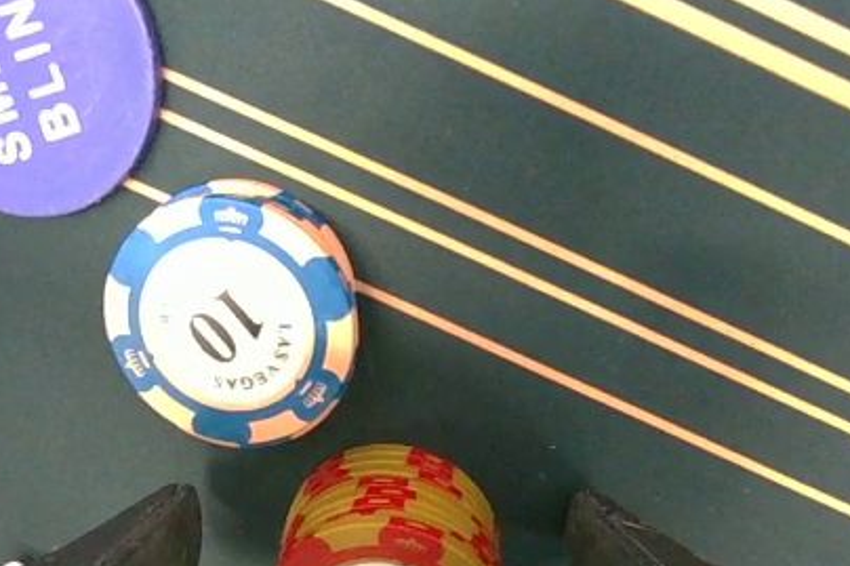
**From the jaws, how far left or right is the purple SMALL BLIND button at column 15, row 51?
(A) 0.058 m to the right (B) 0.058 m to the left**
B

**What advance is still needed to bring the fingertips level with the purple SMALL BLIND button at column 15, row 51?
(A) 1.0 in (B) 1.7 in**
B

